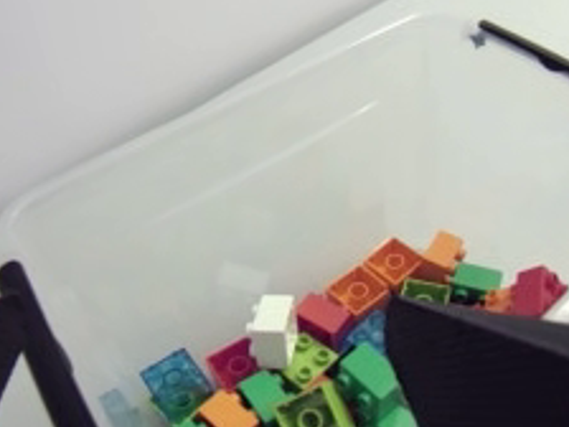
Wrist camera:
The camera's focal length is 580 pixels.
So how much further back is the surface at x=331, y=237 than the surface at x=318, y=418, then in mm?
58
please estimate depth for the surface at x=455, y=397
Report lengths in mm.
84
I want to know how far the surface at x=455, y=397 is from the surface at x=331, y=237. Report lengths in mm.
270
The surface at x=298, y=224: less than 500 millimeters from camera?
yes
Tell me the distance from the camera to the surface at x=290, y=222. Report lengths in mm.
324
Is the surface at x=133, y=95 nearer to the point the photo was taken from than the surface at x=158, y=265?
no
